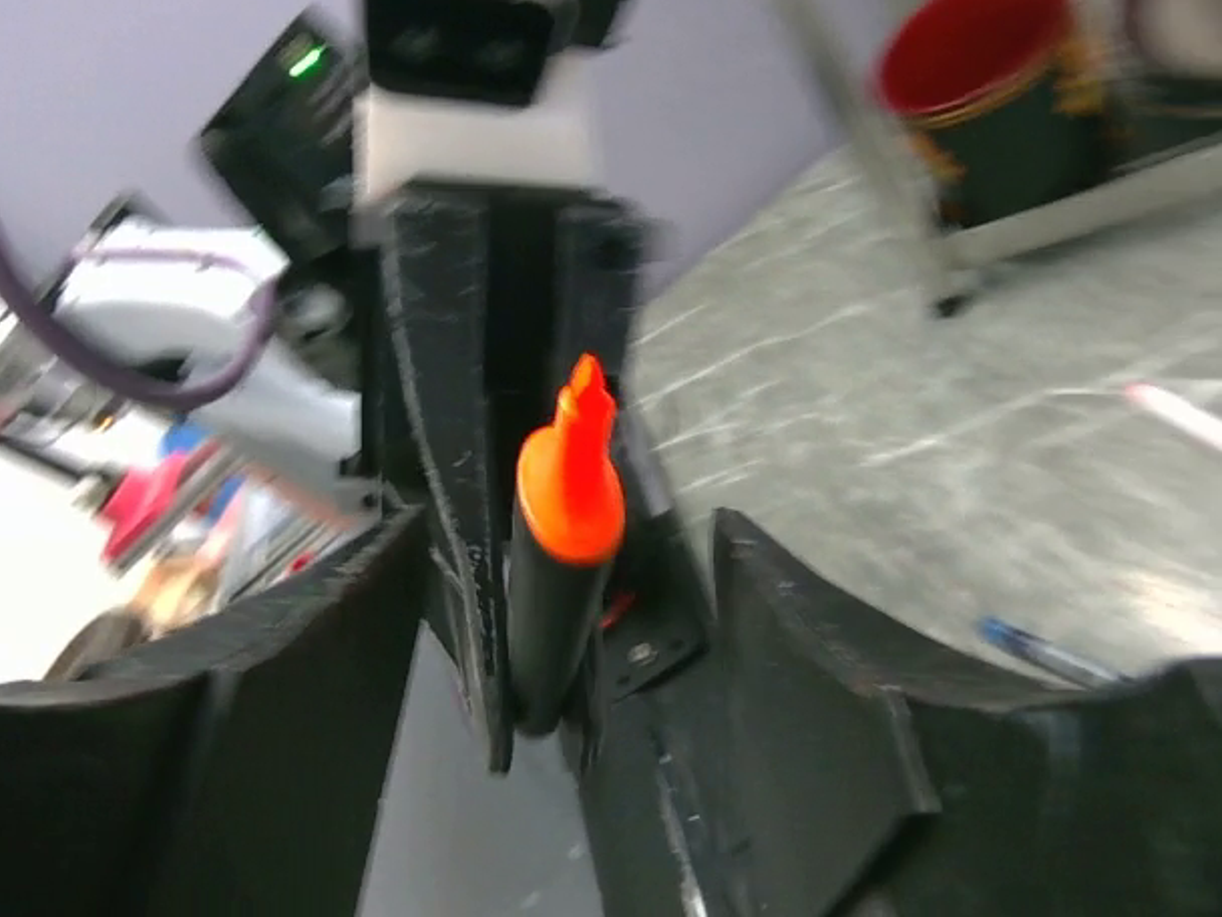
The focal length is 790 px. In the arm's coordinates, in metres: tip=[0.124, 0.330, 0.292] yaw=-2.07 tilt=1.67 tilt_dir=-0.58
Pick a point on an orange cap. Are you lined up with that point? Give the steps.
Orange cap: at (567, 479)
Going straight down, the gripper lands at: (1046, 898)
Offset right in the picture ~ 0.016 m (measured in the arm's xy plane; from this camera angle, the point appears left of the landing spot)
Offset up in the picture ~ -0.009 m (measured in the arm's xy plane; from this camera angle, the point appears above the landing spot)
Picture right, in the arm's axes = (cos(yaw), sin(yaw)) = (cos(-2.07), sin(-2.07)) = (-0.479, -0.878)
Picture up, in the arm's axes = (-sin(yaw), cos(yaw)) = (0.878, -0.479)
Move = offset right * picture right + offset up * picture up = 0.016 * (-0.479, -0.878) + (-0.009) * (0.878, -0.479) = (-0.016, -0.010) m
New position = tip + move = (0.124, 0.330) + (-0.016, -0.010) = (0.108, 0.320) m
Distance to move = sqrt((-0.016)**2 + (-0.010)**2) = 0.019 m
Lined up (within 0.02 m)? 0.019 < 0.02, so yes
